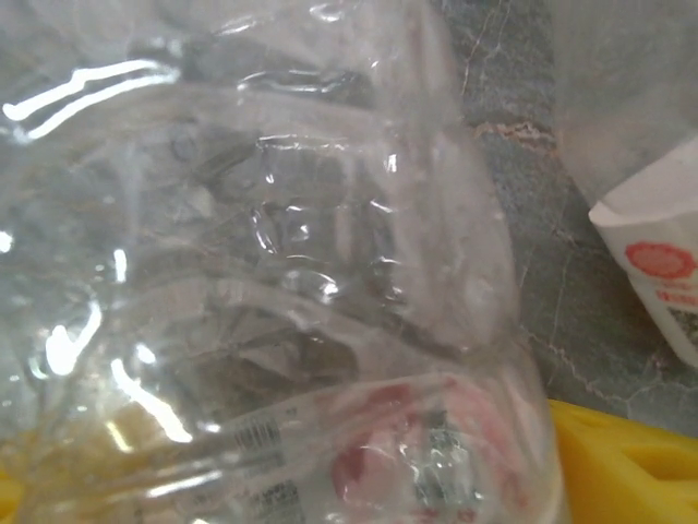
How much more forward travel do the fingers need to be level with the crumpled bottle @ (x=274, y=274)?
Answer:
about 15 millimeters
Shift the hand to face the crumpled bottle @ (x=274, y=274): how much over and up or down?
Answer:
left: 18 millimeters and up: 28 millimeters
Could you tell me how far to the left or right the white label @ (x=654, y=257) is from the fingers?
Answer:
right: 47 millimeters
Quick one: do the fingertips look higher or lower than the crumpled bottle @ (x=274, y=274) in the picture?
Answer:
lower
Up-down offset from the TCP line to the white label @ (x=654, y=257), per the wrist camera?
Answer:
up: 44 millimeters
